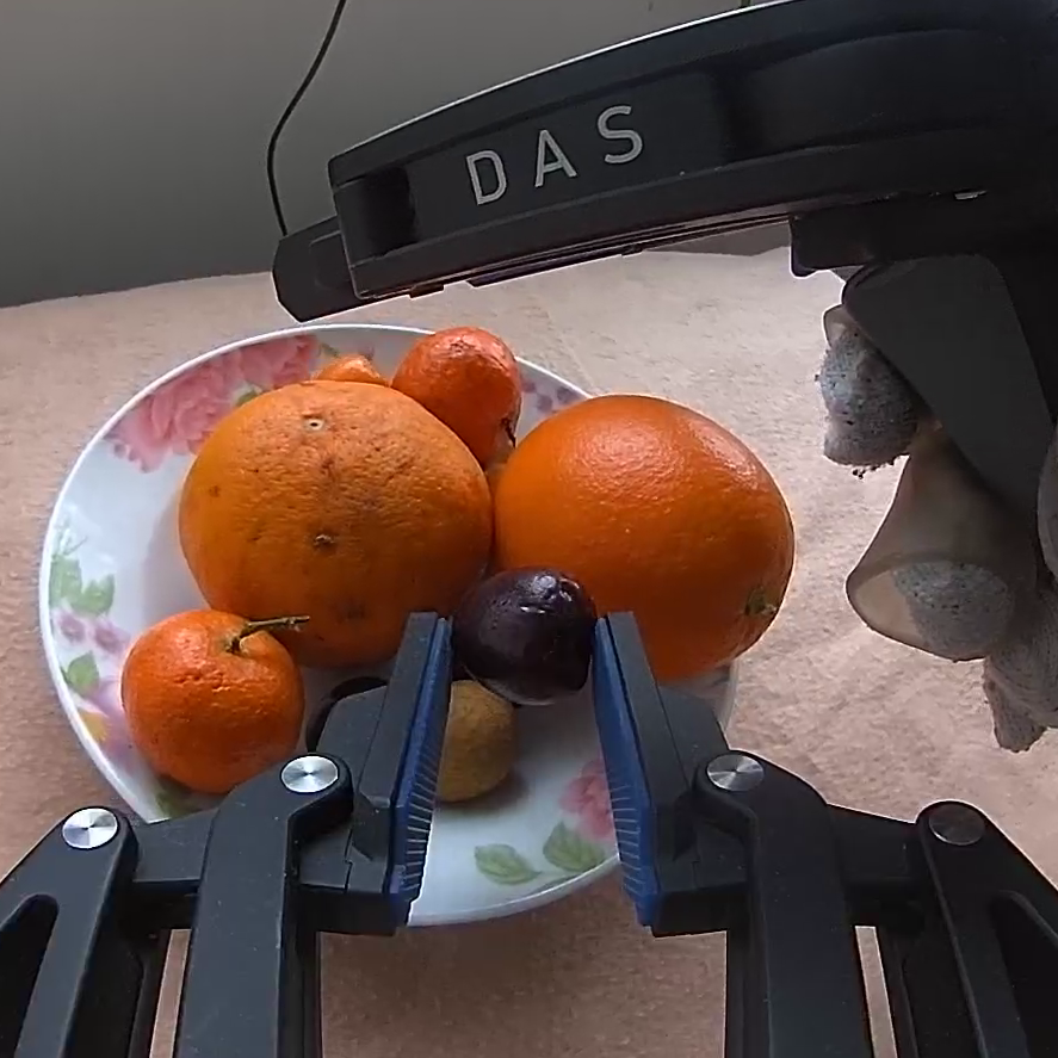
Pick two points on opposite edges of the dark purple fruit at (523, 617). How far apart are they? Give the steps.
Physical size ~ 2.2 cm
Endpoints: (523, 569), (523, 705)
Size in pixels = 705 - 569 = 136 px
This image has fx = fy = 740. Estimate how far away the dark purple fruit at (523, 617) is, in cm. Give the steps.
Distance = focal length * physical size / size in pixels = 740 * 2.2 / 136 = 12.0 cm
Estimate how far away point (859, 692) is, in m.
0.208
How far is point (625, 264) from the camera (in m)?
0.382
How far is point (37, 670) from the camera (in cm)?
15.1
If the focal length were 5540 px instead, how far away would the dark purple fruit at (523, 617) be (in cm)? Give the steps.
Distance = focal length * physical size / size in pixels = 5540 * 2.2 / 136 = 89.6 cm
